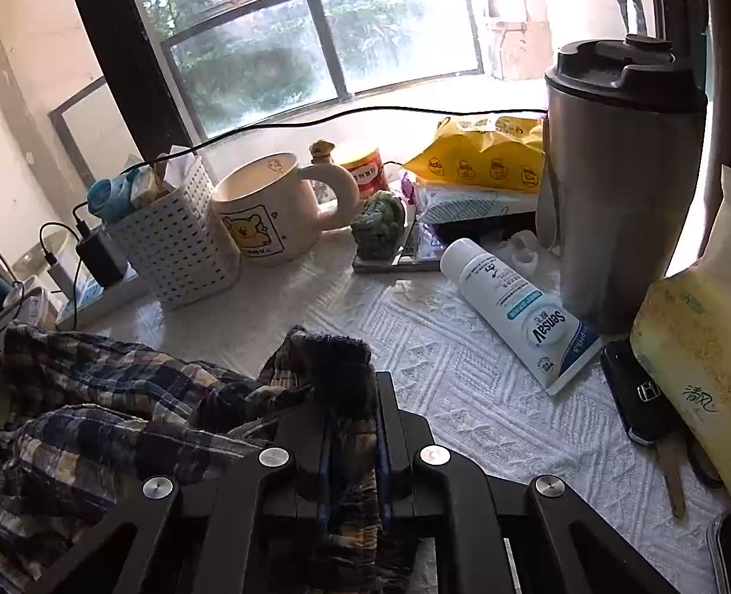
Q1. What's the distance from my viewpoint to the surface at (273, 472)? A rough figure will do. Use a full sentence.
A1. The range from the camera to the surface at (273, 472) is 71 mm.

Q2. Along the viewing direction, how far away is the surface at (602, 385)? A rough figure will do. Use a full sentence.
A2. The distance from the camera to the surface at (602, 385) comes out to 183 mm.

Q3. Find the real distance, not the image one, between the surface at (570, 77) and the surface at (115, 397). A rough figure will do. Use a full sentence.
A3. The estimated distance from the surface at (115, 397) to the surface at (570, 77) is 343 mm.

